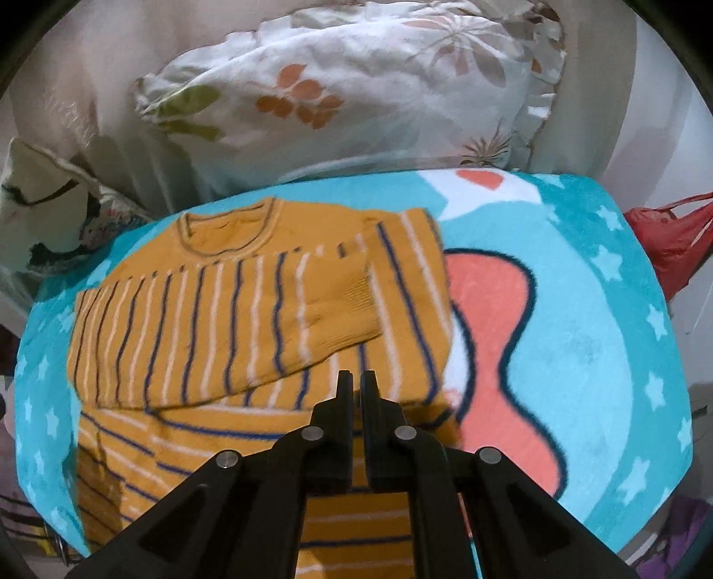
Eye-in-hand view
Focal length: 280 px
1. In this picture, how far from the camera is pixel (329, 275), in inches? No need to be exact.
8 in.
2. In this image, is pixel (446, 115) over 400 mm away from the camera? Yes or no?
No.
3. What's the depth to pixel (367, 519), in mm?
143 mm.
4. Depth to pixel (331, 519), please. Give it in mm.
144 mm.
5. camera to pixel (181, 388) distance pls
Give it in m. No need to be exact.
0.18 m.
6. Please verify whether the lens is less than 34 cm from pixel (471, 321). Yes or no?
Yes.
